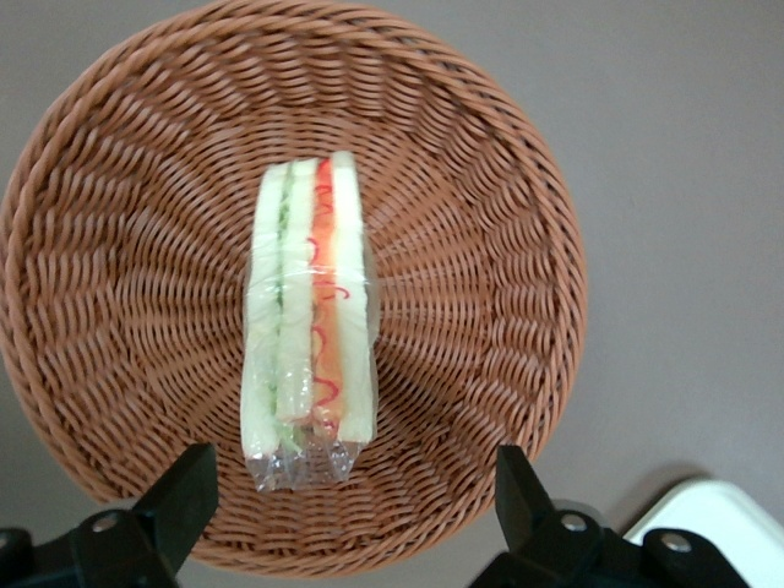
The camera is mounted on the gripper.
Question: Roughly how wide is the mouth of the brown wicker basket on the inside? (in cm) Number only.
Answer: 27.4

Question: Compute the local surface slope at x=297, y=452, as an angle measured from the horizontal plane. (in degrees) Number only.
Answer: 14

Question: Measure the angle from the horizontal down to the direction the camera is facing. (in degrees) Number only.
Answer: 82

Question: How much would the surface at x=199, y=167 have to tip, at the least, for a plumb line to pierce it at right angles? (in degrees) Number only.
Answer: 7

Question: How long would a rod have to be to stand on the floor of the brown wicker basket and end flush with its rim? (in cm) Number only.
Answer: 4.5

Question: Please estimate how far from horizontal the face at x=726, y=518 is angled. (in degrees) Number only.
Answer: 1

